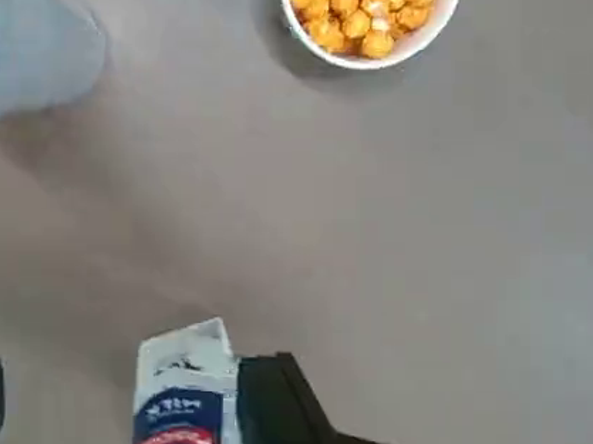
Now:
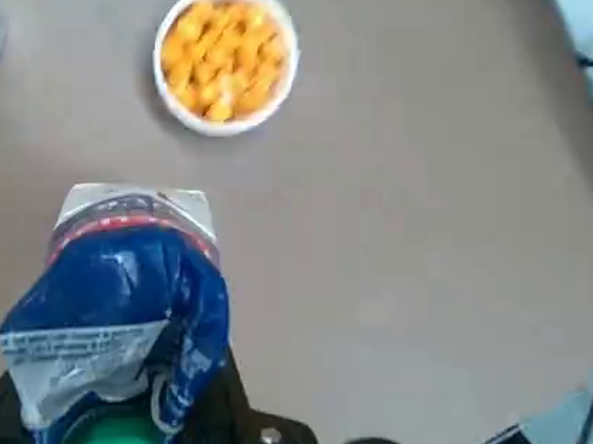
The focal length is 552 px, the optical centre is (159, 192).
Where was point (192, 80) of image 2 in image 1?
[334, 15]
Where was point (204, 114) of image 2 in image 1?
[357, 52]
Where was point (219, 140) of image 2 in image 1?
[375, 74]
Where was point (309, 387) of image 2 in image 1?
[552, 335]
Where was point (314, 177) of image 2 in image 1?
[504, 87]
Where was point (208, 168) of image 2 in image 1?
[368, 113]
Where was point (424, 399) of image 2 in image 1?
out of view
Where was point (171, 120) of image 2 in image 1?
[311, 70]
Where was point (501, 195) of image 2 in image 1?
out of view
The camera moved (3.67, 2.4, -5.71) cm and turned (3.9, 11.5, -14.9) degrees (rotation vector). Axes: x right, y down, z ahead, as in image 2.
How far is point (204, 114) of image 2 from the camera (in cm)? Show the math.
In image 1: (357, 52)
Lens distortion: small
Without the rotation = (357, 52) rotated by (-3.9, -11.5, 14.9) degrees = (261, 135)
Disparity in x = 261 - 204 = 57 px
Pixels from centre = 261 - 159 = 102 px
Depth = (focal length * move right - pixels from centre * move ahead) / disparity = (552 * 3.67 - 102 * (-5.71)) / 57 = (2025.84 - (-582.42)) / 57 = 2608.26 / 57 = 45.8 cm
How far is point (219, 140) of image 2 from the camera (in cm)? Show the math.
In image 1: (375, 74)
Lens distortion: small
Without the rotation = (375, 74) rotated by (-3.9, -11.5, 14.9) degrees = (271, 160)
Disparity in x = 271 - 219 = 52 px
Pixels from centre = 271 - 159 = 112 px
Depth = (focal length * move right - pixels from centre * move ahead) / disparity = (552 * 3.67 - 112 * (-5.71)) / 52 = (2025.84 - (-639.52)) / 52 = 2665.36 / 52 = 51.3 cm
